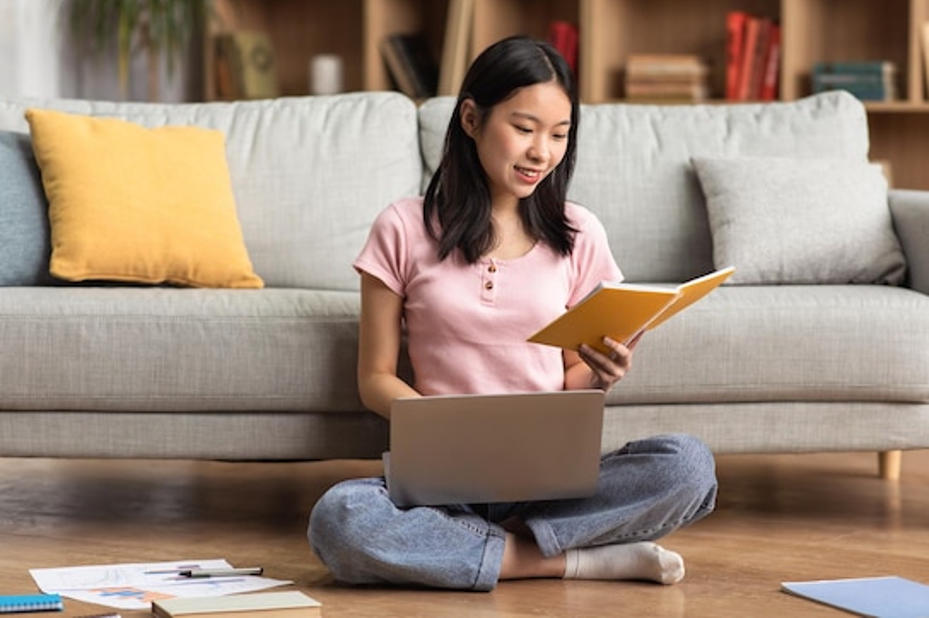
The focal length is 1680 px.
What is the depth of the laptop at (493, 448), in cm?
241.2
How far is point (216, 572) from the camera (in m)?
2.496
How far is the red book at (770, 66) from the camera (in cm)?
495.3
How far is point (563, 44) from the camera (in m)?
5.133
